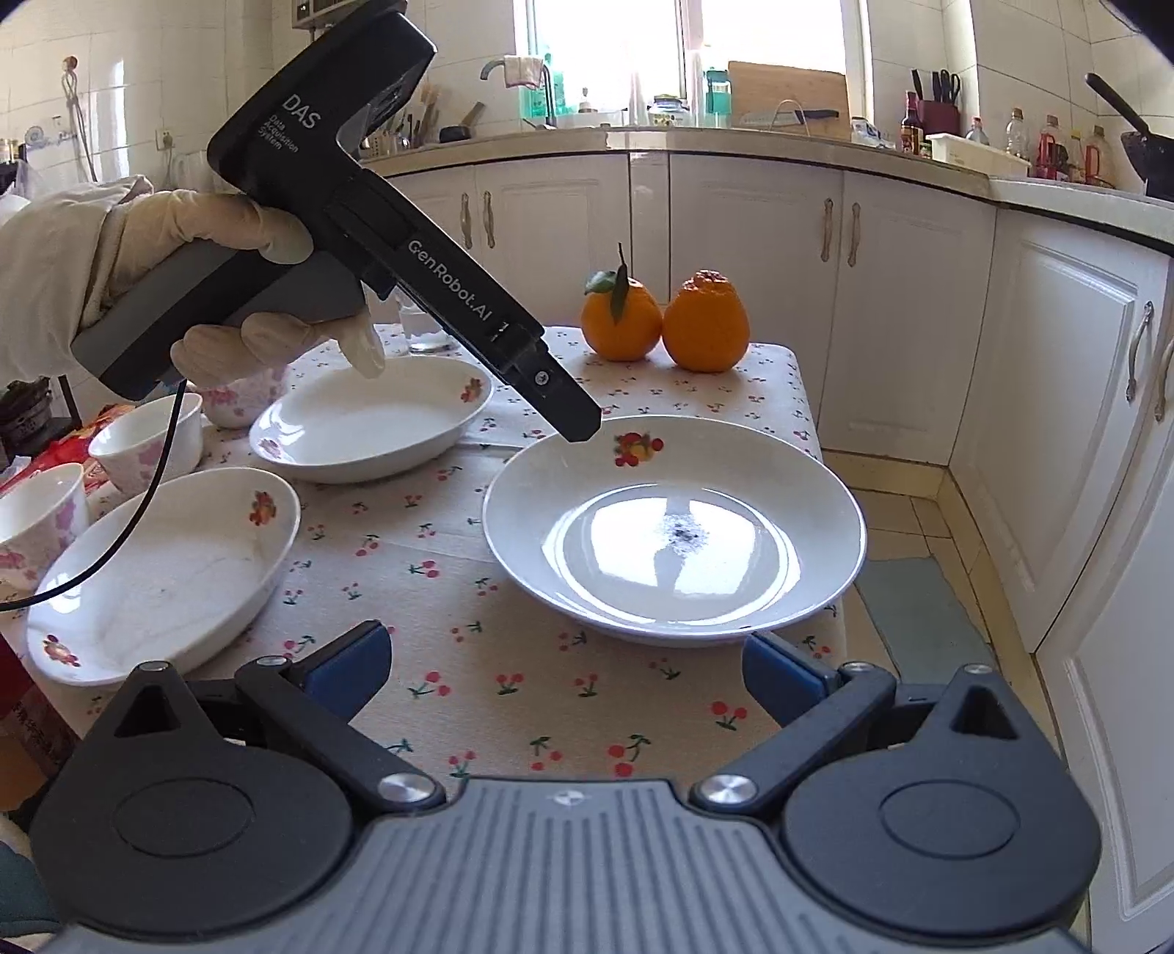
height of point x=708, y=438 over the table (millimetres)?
27 millimetres

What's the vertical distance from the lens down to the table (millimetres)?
172 millimetres

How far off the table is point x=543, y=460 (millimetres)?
28 millimetres

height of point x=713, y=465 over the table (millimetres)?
15 millimetres

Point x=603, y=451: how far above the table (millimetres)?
20 millimetres

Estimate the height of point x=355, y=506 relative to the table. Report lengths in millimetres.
0 millimetres

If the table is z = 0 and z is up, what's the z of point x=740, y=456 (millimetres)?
23 millimetres

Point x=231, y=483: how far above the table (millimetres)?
26 millimetres

